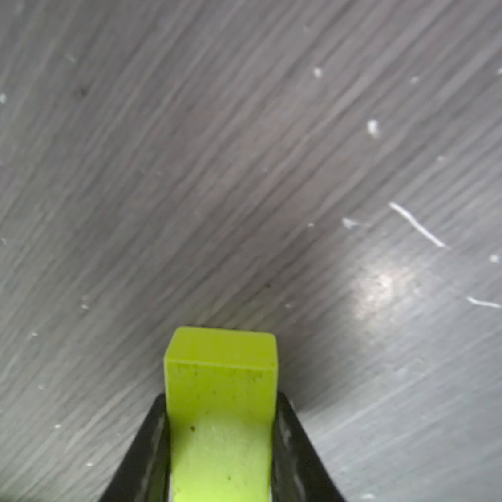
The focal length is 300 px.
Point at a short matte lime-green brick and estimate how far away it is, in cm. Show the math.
Pixel: (220, 363)
Edge pixels: (168, 414), (274, 414)
Size in the image = 274 - 168 = 106 px
Real size ≈ 2.8 cm
Distance = focal length * real size / size in the image = 300 * 2.8 / 106 = 7.9 cm
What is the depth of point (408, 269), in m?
0.075
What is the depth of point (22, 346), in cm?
10.4
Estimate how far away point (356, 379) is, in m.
0.087
